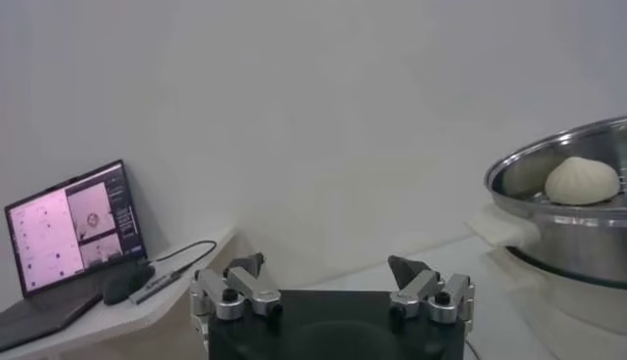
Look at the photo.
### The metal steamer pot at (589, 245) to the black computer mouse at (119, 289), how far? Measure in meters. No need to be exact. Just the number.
0.68

